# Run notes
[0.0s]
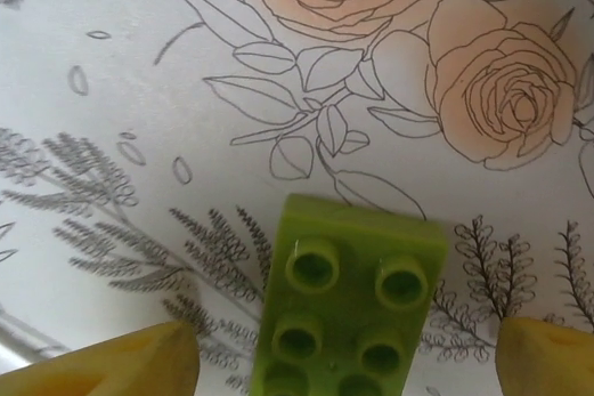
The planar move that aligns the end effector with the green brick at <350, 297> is 0.0 centimetres right and 1.4 centimetres up.
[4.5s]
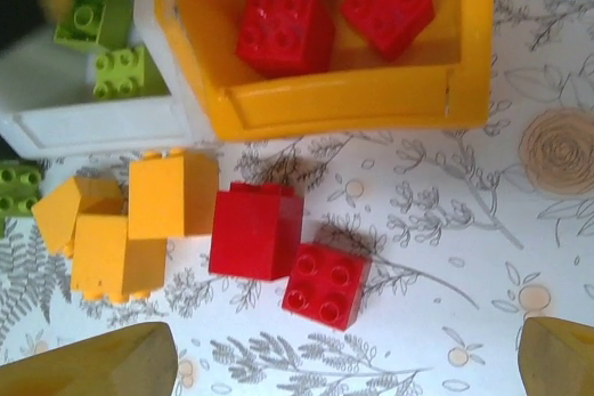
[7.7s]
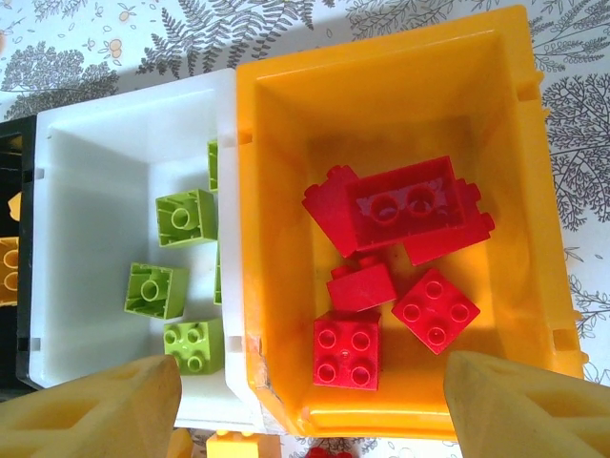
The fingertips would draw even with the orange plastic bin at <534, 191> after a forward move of 5.4 centimetres.
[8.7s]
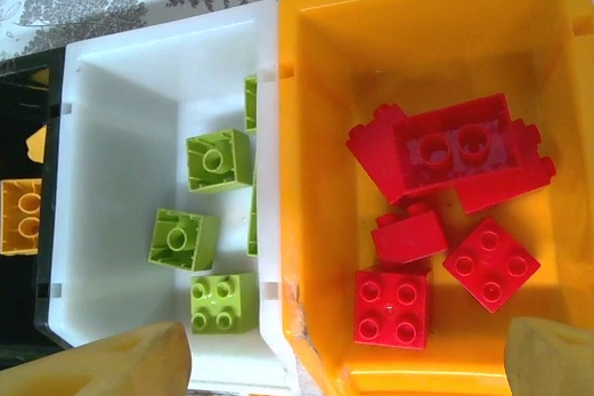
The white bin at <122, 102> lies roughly 21.0 centimetres from the fingertips.
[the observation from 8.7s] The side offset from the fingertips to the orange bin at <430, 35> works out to 4.1 centimetres right.
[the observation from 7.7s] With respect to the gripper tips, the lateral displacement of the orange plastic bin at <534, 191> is 8.0 centimetres right.
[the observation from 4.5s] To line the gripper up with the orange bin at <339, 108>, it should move 0.2 centimetres left and 1.6 centimetres up.
